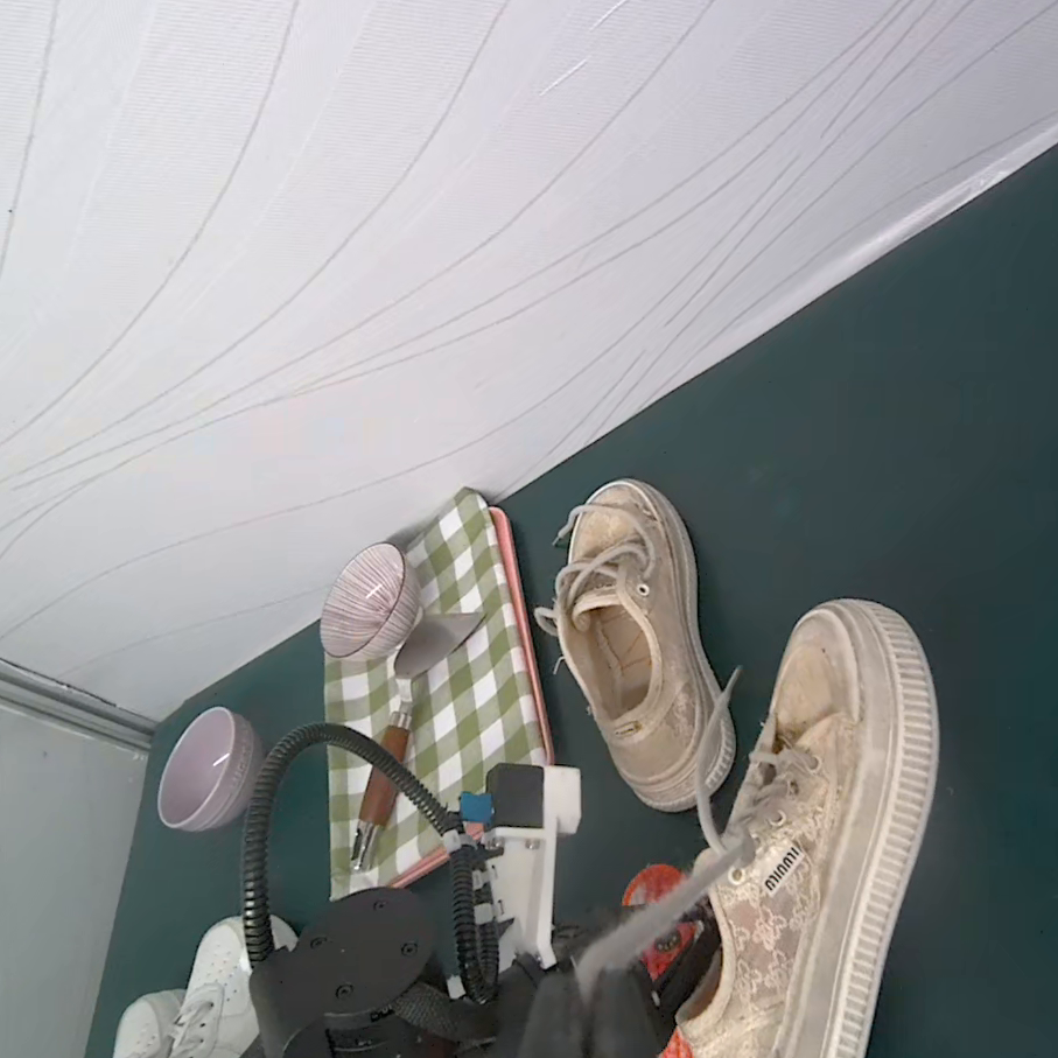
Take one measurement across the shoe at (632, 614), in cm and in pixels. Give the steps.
Physical size ~ 22.6 cm
Endpoints: (576, 508), (721, 781)
Size in pixels = sqrt((721 - 576)**2 + (781 - 508)**2) = 309 px
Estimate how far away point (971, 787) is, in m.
0.42
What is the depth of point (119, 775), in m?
0.92
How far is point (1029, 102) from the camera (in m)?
0.55
